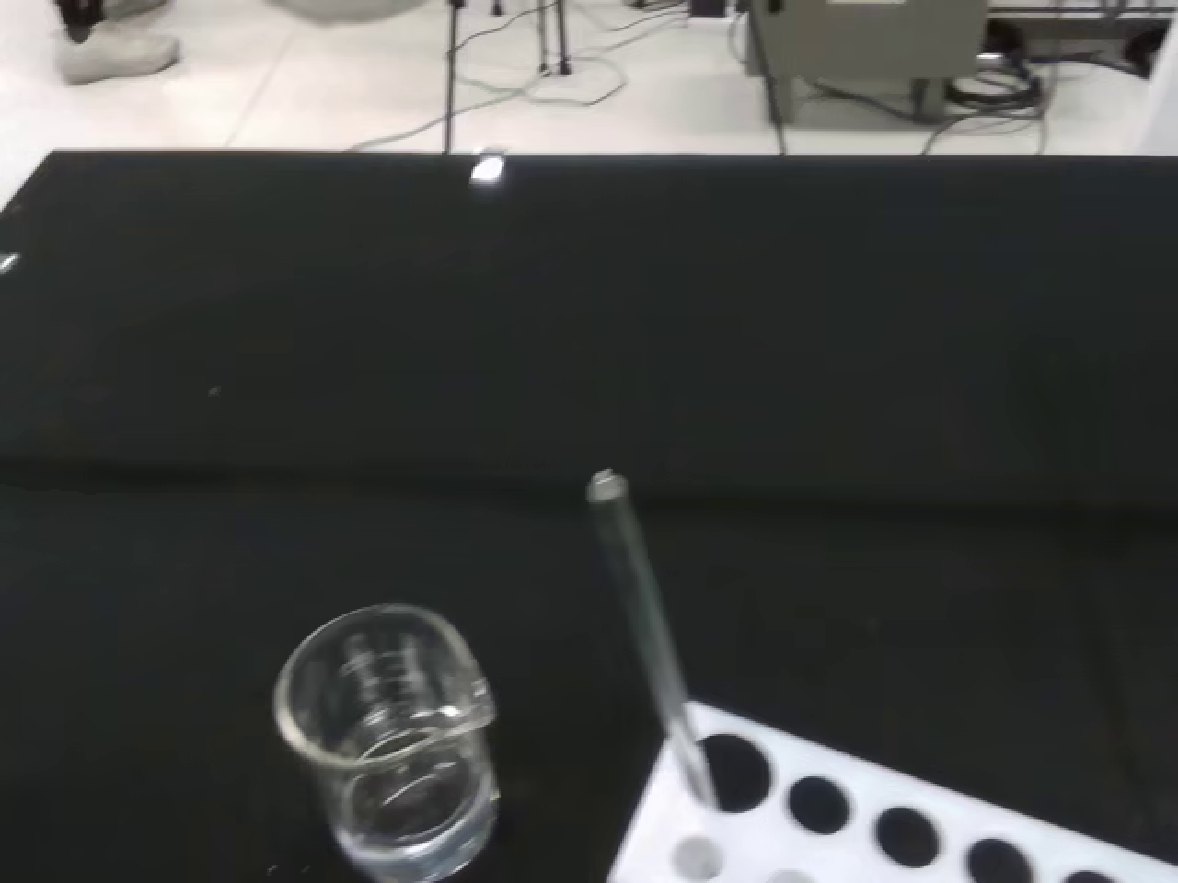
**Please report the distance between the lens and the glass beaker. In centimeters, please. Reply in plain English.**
46.0 centimetres from the camera.

